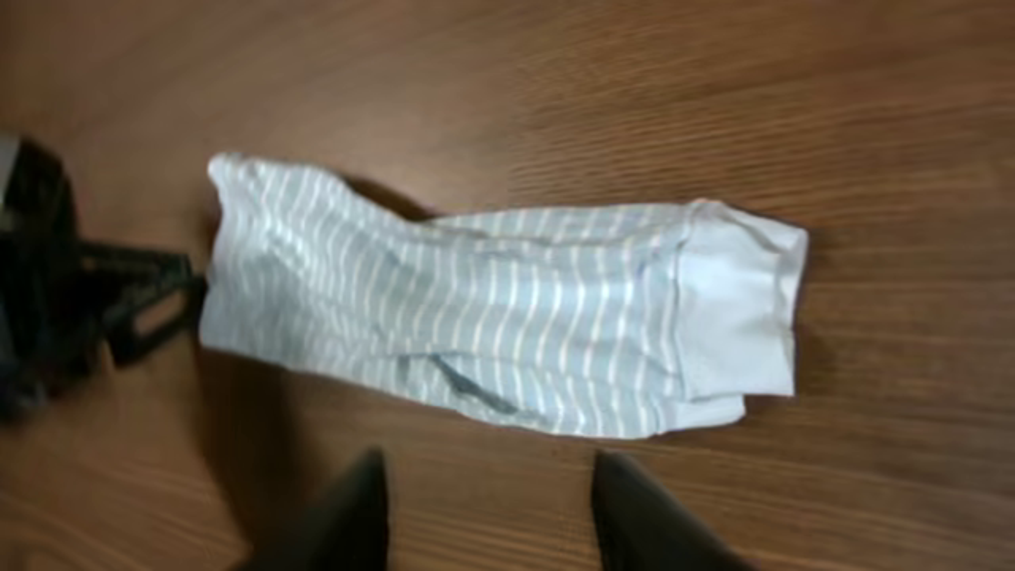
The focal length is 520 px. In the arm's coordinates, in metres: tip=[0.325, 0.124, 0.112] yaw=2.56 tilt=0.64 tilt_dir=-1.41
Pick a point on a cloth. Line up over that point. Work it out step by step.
Cloth: pixel (582, 322)
Going straight down, the gripper lands at: (640, 382)
Gap right in the image ≈ -0.024 m
Gap up in the image ≈ 0.022 m
Image right, in the arm's axes = (cos(yaw), sin(yaw)) = (cos(2.56), sin(2.56)) = (-0.836, 0.549)
Image up, in the arm's axes = (-sin(yaw), cos(yaw)) = (-0.549, -0.836)
Move = gap right × image right + gap up × image up = -0.024 × (-0.836, 0.549) + 0.022 × (-0.549, -0.836) = (0.008, -0.032) m
Goal = tip + move = (0.325, 0.124) + (0.008, -0.032) = (0.333, 0.092) m
Length of the move = √(0.008² + (-0.032)²) = 0.033 m
Lined up already (within 0.02 m)? 0.033 ≥ 0.02, so no
